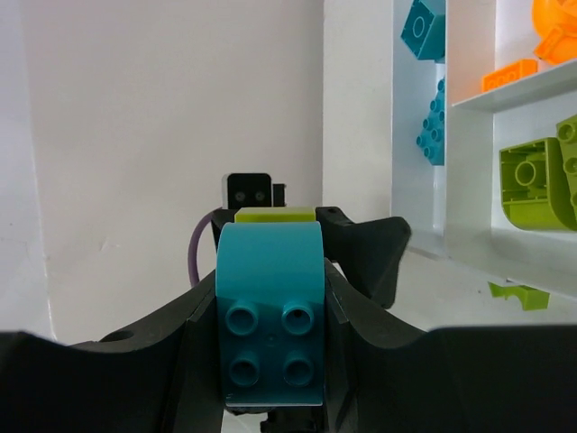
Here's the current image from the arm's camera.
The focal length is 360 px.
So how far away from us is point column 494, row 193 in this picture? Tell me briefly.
The depth of point column 494, row 193 is 23.7 centimetres.

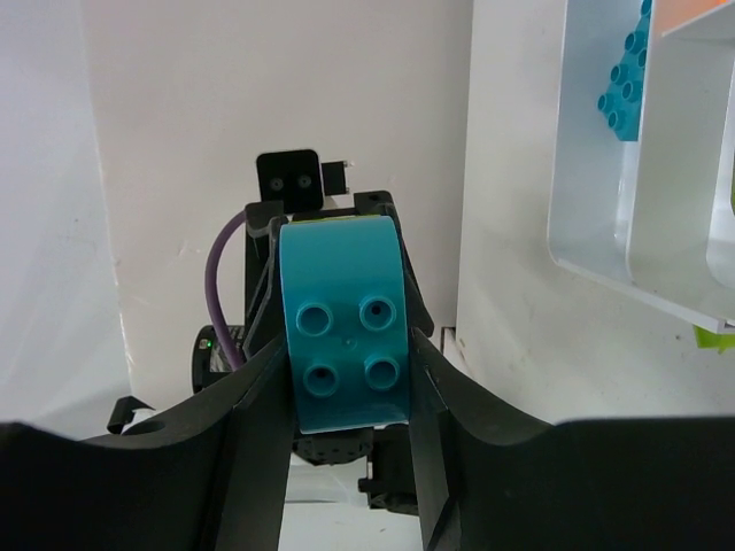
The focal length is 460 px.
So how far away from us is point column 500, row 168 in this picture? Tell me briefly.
The depth of point column 500, row 168 is 49.0 centimetres.

